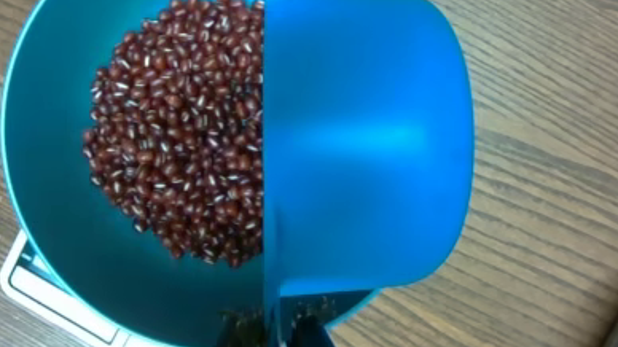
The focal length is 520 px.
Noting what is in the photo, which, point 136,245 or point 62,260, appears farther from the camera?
point 136,245

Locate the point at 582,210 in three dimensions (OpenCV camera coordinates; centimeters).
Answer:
(15.4, 2.1, 29.9)

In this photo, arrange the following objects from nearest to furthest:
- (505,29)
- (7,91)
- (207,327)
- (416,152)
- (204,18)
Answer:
(416,152) < (7,91) < (207,327) < (204,18) < (505,29)

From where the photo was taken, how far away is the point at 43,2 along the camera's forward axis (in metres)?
0.18

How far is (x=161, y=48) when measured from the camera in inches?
9.01

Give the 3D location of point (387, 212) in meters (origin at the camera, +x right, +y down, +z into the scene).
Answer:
(0.013, 0.007, 0.090)

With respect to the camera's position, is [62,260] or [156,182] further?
[156,182]

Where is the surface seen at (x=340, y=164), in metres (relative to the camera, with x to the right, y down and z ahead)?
(0.005, -0.002, 0.086)

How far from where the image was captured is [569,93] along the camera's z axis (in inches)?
11.51

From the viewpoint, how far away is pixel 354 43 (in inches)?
3.60

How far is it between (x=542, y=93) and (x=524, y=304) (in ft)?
0.40

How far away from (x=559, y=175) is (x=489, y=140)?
0.04m

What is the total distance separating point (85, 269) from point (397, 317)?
0.17 metres

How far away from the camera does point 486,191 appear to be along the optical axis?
0.972 feet

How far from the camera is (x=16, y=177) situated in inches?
7.61

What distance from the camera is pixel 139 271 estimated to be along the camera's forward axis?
0.23m

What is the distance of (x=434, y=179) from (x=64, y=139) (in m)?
0.18

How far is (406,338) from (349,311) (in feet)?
0.40

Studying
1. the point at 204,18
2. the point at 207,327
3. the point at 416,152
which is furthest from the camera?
the point at 204,18

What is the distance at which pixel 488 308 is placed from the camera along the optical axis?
0.992 feet

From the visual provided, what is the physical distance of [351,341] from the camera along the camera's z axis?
0.30m

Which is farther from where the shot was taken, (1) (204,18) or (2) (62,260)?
(1) (204,18)

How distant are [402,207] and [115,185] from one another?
0.579 ft
